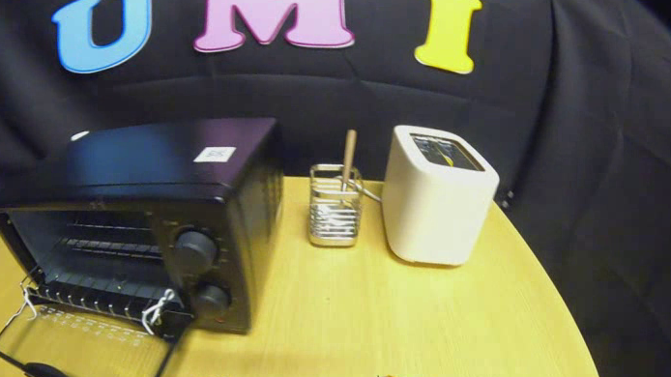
Relative to the camera, the spot at pixel (563,251) is deeper than the spot at pixel (439,320) by 439 mm.
The distance from the camera to the spot at pixel (435,339) comes out to 299 mm.
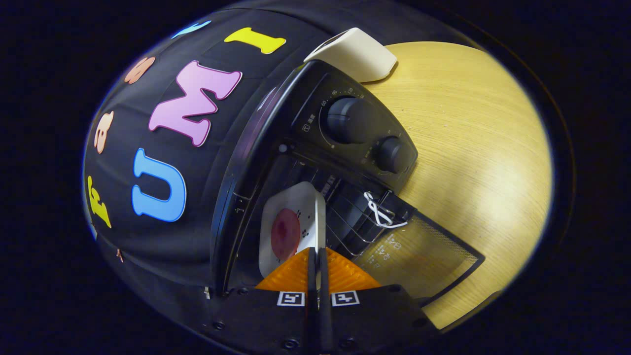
Relative to the camera, the spot at pixel (386,267) is deeper than the spot at pixel (405,135) by 34 mm.
The distance from the camera to the black toaster oven @ (345,124) comes out to 91 mm.
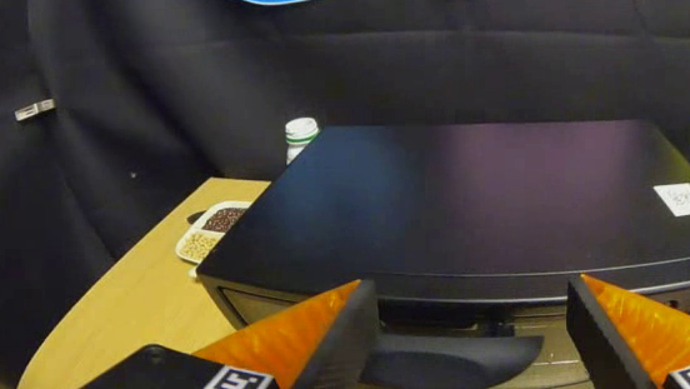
Relative to the camera, the spot at pixel (623,89) is deeper than the spot at pixel (480,269) by 390 mm.
The distance from the camera to the spot at pixel (255,307) comes out to 232 mm.
